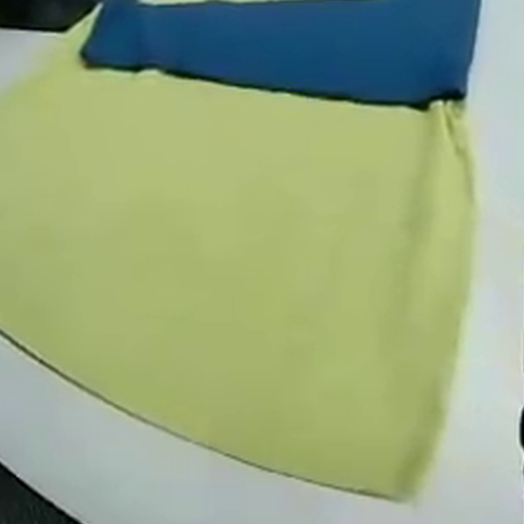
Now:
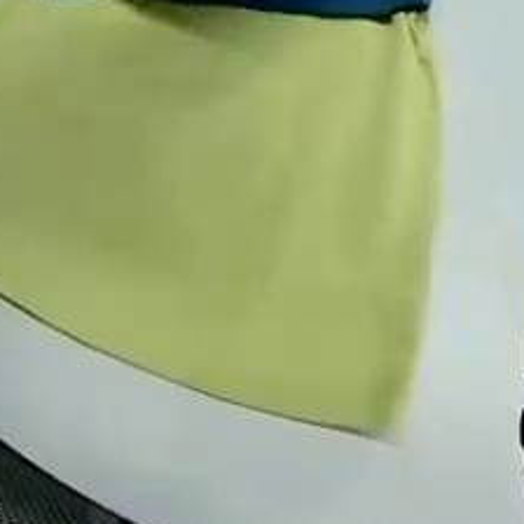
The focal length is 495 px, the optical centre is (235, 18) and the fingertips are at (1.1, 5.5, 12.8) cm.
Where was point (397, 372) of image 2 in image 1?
[424, 443]
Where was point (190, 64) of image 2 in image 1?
[228, 143]
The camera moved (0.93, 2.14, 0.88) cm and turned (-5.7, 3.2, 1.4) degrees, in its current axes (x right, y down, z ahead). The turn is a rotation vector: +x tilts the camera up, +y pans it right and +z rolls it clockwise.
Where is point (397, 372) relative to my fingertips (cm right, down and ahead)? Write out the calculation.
In image 1: (424, 443)
Lens distortion: too large to triangulate
Depth by eye ≈ 14.9 cm
Right of the camera ≈ 6.3 cm
Down from the camera ≈ 13.8 cm
From the fingertips = (right, down, depth) - fingertips = (6.3, 13.8, 14.9) - (1.1, 5.5, 12.8) = (5.2, 8.3, 2.1) cm
Would closing now pinch that exact spot? no
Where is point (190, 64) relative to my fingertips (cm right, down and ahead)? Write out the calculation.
In image 1: (228, 143)
Lens distortion: too large to triangulate
Depth by eye ≈ 29.6 cm
Right of the camera = (x - centre x) · depth / focal length = (190 - 235) · 29.6 / 495 = -2.7 cm
Down from the camera = (y - centre y) · depth / focal length = (64 - 18) · 29.6 / 495 = 2.8 cm
From the fingertips = (right, down, depth) - fingertips = (-2.7, 2.8, 29.6) - (1.1, 5.5, 12.8) = (-3.8, -2.7, 16.8) cm
Would closing now pinch that exact spot? no
